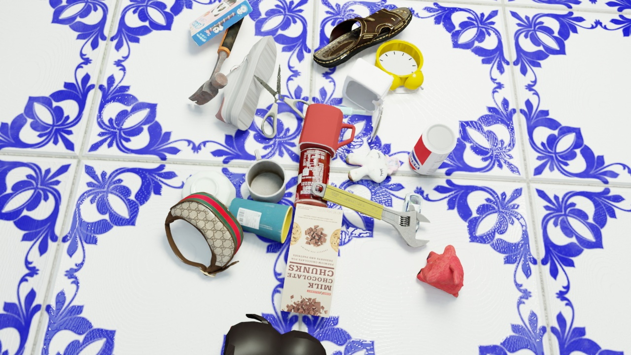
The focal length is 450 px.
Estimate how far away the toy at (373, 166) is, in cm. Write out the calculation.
Edge pixels: (346, 161), (399, 161)
Actual size across the line of sight: about 11.7 cm
Size in pixels = 399 - 346 = 53 px
Distance from the camera = focal length * actual size / size in pixels = 450 * 11.7 / 53 = 99.3 cm
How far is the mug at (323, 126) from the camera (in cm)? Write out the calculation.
Edge pixels: (301, 130), (355, 130)
Actual size across the line of sight: about 11.8 cm
Size in pixels = 355 - 301 = 54 px
Distance from the camera = focal length * actual size / size in pixels = 450 * 11.8 / 54 = 98.3 cm
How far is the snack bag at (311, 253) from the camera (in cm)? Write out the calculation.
Edge pixels: (321, 206), (303, 314)
Actual size across the line of sight: about 21.8 cm
Size in pixels = sqrt((321 - 303)^2 + (314 - 206)^2) = 109 px
Distance from the camera = focal length * actual size / size in pixels = 450 * 21.8 / 109 = 90.0 cm
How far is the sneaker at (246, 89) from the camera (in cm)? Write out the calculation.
Edge pixels: (266, 36), (229, 124)
Actual size across the line of sight: about 21.7 cm
Size in pixels = sqrt((266 - 229)^2 + (124 - 36)^2) = 95 px
Distance from the camera = focal length * actual size / size in pixels = 450 * 21.7 / 95 = 102.8 cm
